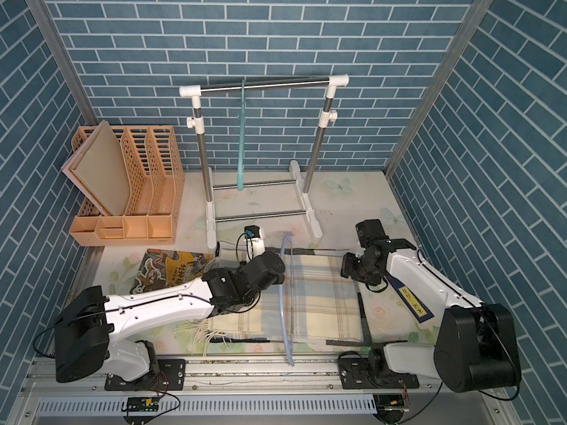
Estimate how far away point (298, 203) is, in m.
1.127
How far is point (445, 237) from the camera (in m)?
0.935
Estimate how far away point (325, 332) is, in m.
0.803
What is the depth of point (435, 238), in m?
0.983
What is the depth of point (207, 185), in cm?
99.4
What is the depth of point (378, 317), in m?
0.850
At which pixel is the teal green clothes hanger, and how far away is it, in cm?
(240, 180), 74.3 cm
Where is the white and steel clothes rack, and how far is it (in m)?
(228, 201), 1.139 m
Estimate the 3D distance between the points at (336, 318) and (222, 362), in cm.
34.7
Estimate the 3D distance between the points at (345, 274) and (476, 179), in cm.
46.2
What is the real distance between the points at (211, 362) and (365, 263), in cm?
49.4
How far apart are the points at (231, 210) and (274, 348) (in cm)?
50.0
